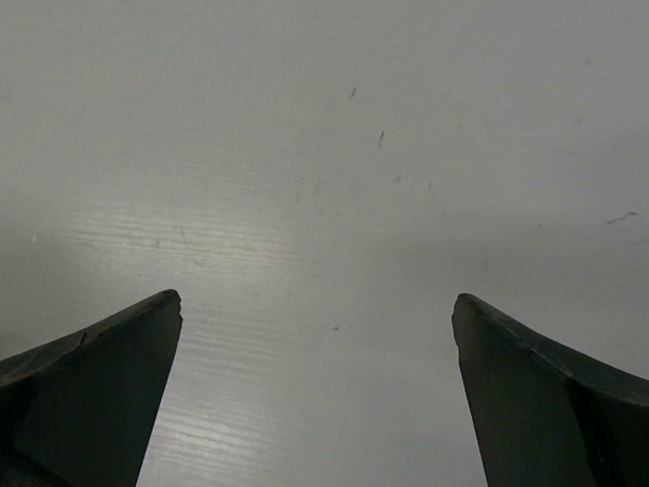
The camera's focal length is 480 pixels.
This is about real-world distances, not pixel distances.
### What's the as-the-crow-flies distance from point (632, 60) to point (454, 160)?
About 4.9 inches.

### Checking: how far is point (552, 81) from my camera right now?
The camera is 11.4 inches from point (552, 81).

### What distance is point (26, 361) from the camera at?
About 3.6 inches from the camera.

### Estimate depth: point (510, 305).
10.7 inches from the camera.

### Tell me the distance from the viewpoint to point (10, 30).
It's roughly 13.9 inches from the lens.

### how far away is point (10, 30) from point (255, 237)
It's about 9.8 inches.

### camera to point (255, 237) distance pls
11.8 inches, roughly.

